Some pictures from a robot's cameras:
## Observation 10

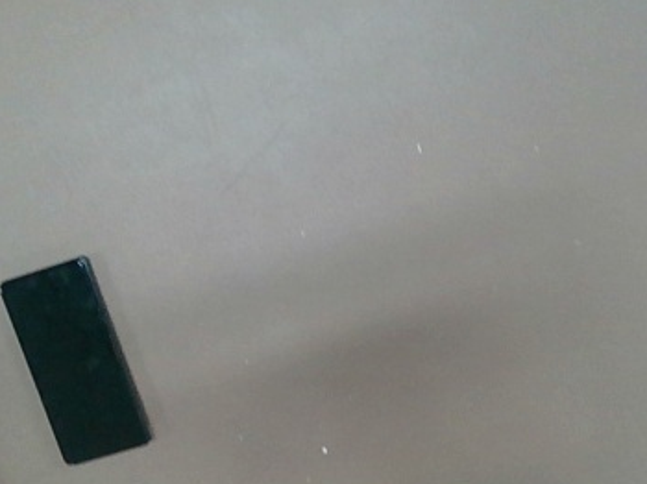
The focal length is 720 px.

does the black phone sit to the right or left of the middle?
Left
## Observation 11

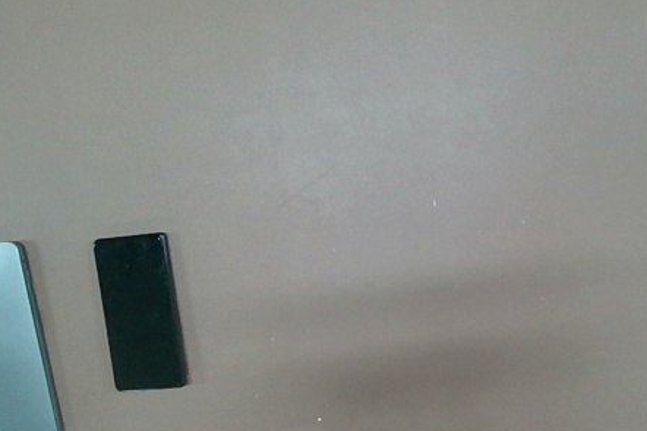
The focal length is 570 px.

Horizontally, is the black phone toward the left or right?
Left
